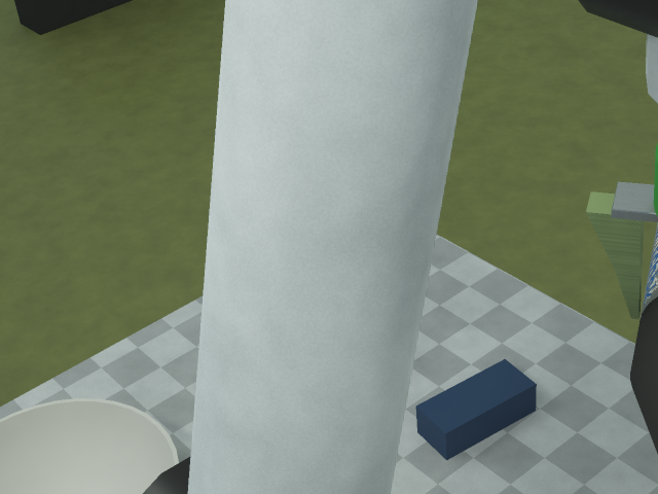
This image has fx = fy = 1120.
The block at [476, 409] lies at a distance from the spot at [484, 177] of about two hundred seven centimetres.
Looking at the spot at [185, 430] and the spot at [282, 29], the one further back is the spot at [185, 430].
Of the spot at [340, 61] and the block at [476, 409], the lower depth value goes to the spot at [340, 61].
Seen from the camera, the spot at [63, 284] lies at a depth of two hundred sixty-one centimetres.
